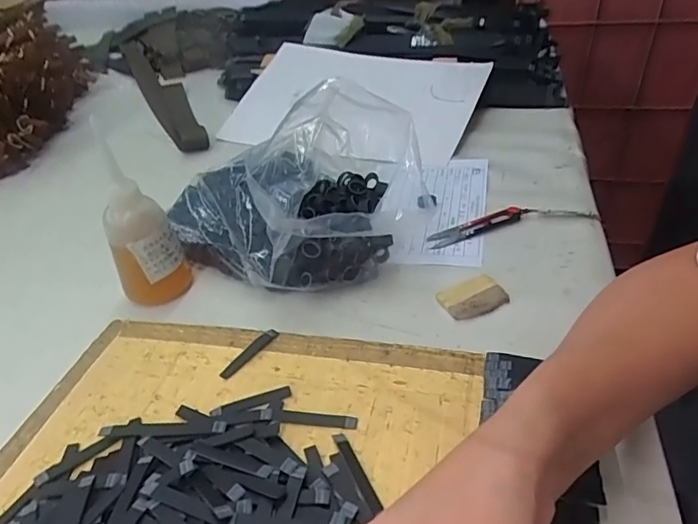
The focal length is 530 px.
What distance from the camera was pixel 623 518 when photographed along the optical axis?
30.7 cm

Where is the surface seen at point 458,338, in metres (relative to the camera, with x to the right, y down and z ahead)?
(0.090, 0.063, 0.437)

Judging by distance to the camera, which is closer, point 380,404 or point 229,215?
point 380,404

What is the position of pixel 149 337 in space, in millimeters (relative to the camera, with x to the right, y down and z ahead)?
(-175, 66, 462)

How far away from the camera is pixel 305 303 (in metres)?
0.484

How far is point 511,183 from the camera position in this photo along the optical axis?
63.9 centimetres

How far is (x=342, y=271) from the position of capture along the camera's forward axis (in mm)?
484

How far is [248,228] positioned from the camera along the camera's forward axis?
497 millimetres

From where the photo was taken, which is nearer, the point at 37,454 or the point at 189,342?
the point at 37,454

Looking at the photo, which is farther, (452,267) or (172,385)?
(452,267)

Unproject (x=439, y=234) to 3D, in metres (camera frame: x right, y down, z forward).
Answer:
(0.096, -0.029, 0.554)

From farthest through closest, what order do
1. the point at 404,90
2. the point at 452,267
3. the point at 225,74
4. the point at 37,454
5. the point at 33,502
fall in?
the point at 225,74 → the point at 404,90 → the point at 452,267 → the point at 37,454 → the point at 33,502

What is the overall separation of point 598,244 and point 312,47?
0.628 metres

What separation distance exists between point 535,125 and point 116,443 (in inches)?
25.21

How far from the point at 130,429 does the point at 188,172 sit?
0.509m

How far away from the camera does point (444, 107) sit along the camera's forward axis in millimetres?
793

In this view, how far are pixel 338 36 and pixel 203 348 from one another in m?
0.699

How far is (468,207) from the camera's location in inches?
23.34

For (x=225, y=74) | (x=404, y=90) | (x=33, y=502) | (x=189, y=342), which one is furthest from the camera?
(x=225, y=74)

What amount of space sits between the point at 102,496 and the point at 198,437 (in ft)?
0.217

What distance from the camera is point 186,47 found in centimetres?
111.8

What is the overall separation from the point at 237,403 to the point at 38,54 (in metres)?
0.776

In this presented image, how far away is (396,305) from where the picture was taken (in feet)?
1.568
